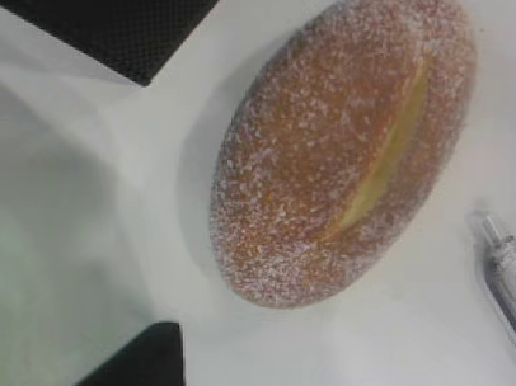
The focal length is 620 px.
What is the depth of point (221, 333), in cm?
22.6
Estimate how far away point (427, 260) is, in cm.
22.0
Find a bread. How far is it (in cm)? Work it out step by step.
Position in the image: (339, 139)
Edge pixels: (250, 88), (428, 195)
Size in the image = √((428 - 250)² + (195 - 88)²) = 208 px
Real size ≈ 5.8 cm
Depth = focal length · real size / size in the image = 620 · 5.8 / 208 = 17.3 cm
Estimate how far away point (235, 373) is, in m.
0.23
